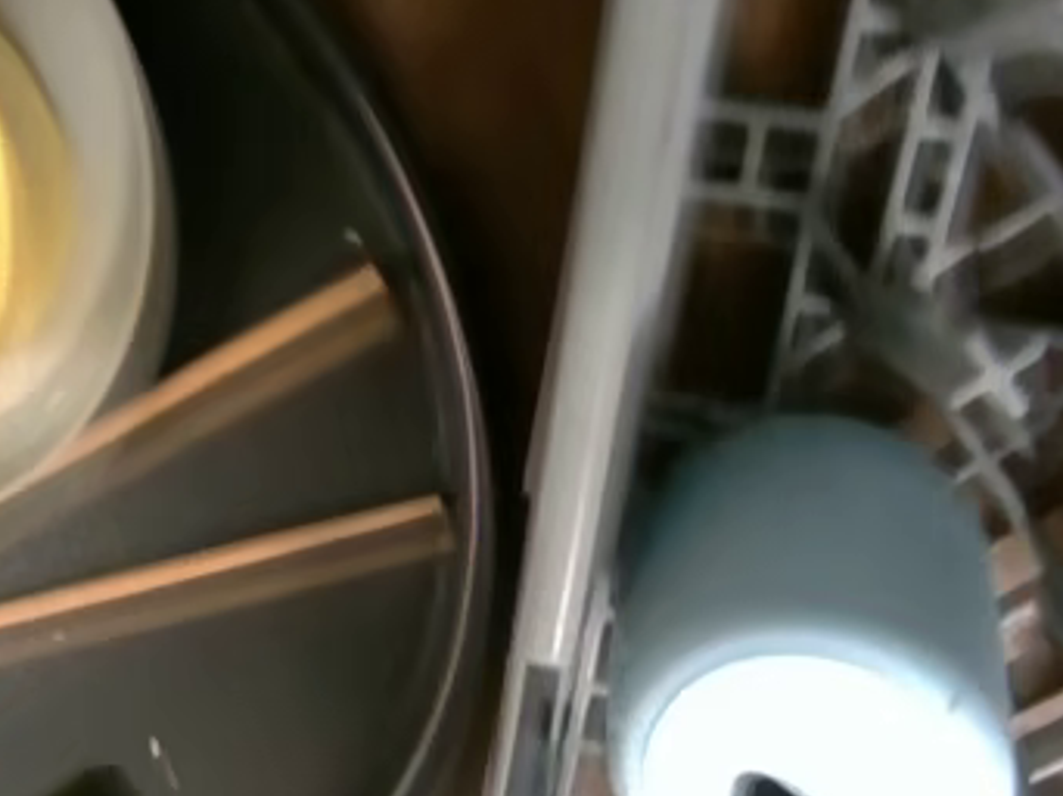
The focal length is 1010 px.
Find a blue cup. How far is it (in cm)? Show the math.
Pixel: (803, 670)
Edge pixels: (610, 699), (998, 647)
Apparent size = √((998 − 610)² + (699 − 647)²) = 391 px
Actual size ≈ 5.7 cm
Depth = focal length × actual size ÷ apparent size = 1010 × 5.7 ÷ 391 = 14.7 cm
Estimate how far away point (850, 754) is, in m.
0.14
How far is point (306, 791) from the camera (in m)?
0.29
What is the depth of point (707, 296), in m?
0.23
